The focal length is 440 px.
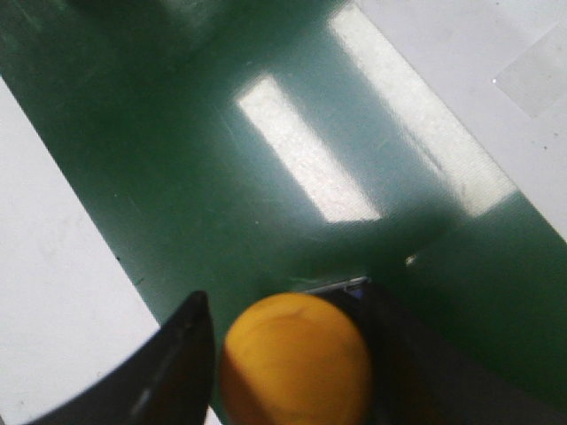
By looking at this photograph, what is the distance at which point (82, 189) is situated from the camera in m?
0.201

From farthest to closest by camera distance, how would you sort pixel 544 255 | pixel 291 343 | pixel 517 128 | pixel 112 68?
pixel 517 128, pixel 112 68, pixel 544 255, pixel 291 343

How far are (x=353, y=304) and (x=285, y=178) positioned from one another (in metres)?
0.058

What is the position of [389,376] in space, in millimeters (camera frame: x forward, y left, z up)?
(91, -22, -36)

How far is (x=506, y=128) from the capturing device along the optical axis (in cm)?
23.5

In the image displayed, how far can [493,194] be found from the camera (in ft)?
0.541

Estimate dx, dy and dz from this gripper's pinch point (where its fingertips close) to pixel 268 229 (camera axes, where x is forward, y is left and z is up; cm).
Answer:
(6.5, 0.8, 2.1)

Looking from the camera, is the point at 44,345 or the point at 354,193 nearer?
the point at 354,193

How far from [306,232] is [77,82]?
0.129m

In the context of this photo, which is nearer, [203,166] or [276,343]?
[276,343]

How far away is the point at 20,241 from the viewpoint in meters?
0.288

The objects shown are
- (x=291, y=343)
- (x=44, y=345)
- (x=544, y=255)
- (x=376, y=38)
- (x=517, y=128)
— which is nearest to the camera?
(x=291, y=343)

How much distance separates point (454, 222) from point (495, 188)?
0.020m

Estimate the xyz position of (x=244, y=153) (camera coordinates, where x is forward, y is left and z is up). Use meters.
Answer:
(0.187, 0.015, 0.021)

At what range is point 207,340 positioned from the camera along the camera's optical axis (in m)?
0.106

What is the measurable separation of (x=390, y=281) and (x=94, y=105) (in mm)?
153

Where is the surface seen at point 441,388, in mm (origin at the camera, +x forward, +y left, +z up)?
(69, -25, -29)

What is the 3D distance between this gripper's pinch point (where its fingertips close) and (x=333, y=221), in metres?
0.067

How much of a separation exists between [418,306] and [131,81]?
0.517 ft

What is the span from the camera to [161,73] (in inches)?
7.83

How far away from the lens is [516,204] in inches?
6.42

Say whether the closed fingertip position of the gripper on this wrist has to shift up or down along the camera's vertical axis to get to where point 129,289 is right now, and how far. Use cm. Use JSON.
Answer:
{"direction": "down", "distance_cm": 2.2}

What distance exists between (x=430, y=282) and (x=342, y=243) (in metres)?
0.036

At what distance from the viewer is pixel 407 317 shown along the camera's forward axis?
0.095 m

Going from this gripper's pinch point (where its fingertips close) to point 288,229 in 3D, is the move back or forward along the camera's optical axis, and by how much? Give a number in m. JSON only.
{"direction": "forward", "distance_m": 0.063}

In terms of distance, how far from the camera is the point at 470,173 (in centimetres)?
16.8

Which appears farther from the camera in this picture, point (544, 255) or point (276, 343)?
point (544, 255)
